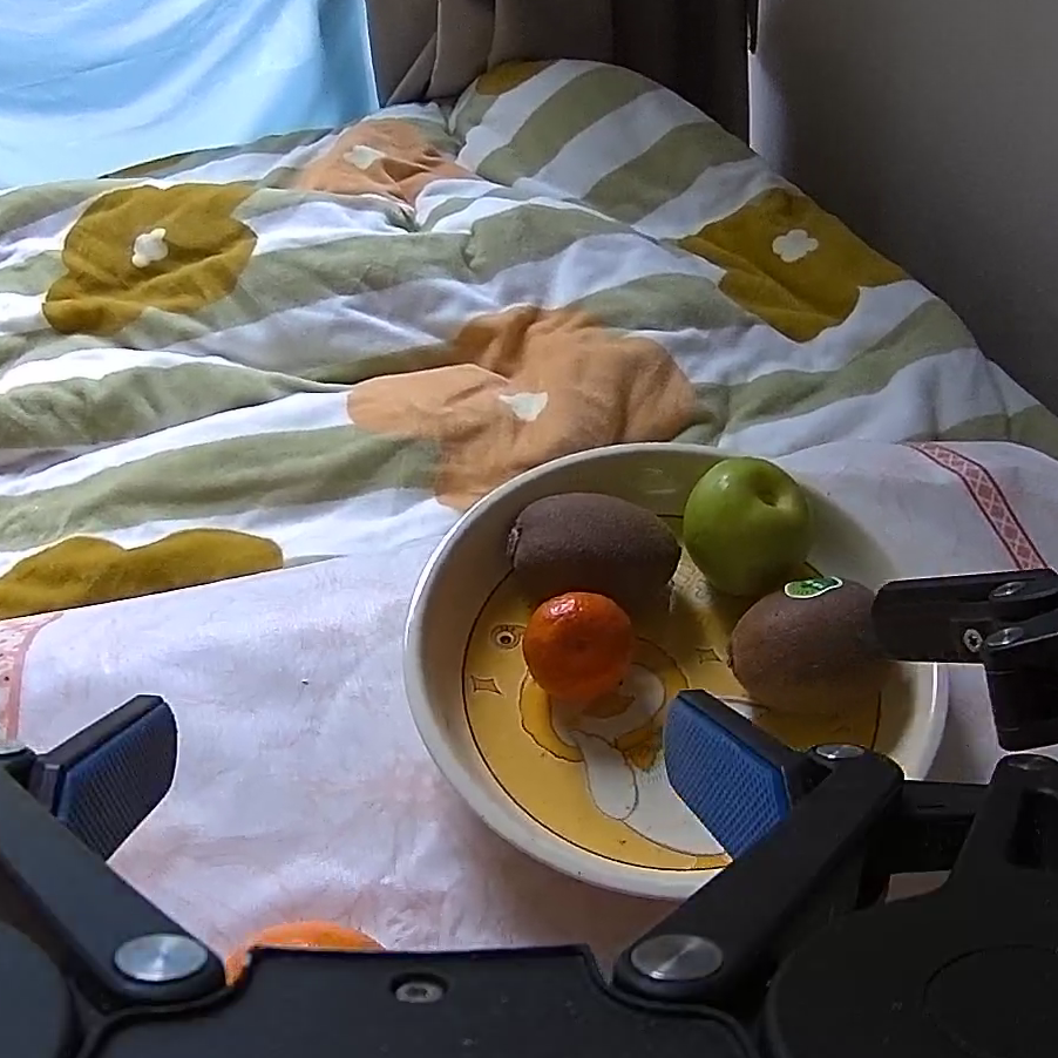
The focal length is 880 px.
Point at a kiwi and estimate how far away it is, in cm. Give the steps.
Location: (598, 543)
Edge pixels: (507, 541), (678, 560)
Size in pixels = sqrt((678 - 507)**2 + (560 - 541)**2) = 172 px
Actual size ~ 6.7 cm
Depth = focal length * actual size / size in pixels = 880 * 6.7 / 172 = 34.3 cm
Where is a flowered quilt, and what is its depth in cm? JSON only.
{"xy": [279, 352], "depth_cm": 80.2}
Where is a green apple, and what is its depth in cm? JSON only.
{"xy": [748, 511], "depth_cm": 31.2}
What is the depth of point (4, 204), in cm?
100.9
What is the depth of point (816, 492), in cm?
33.9
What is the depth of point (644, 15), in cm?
119.3
